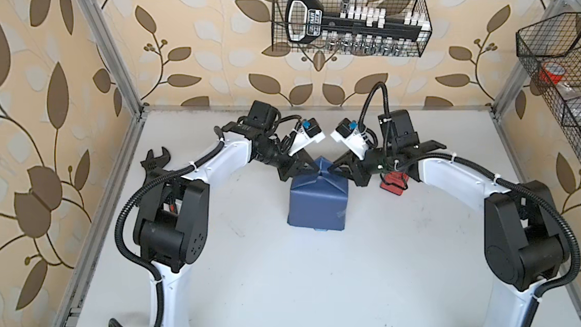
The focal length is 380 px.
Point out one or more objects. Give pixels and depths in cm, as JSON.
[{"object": "red white object in basket", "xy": [550, 69], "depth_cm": 89.9}, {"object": "black socket set tool", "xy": [351, 29], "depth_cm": 86.9}]
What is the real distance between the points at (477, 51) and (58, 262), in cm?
122.9
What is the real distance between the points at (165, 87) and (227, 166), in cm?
67.0
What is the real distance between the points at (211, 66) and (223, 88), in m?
0.084
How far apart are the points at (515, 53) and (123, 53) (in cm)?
105.2
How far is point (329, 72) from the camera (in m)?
1.157
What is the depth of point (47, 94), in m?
0.842
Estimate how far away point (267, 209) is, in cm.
98.7
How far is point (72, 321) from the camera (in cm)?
84.5
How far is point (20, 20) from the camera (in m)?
0.760
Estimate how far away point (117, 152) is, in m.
1.181
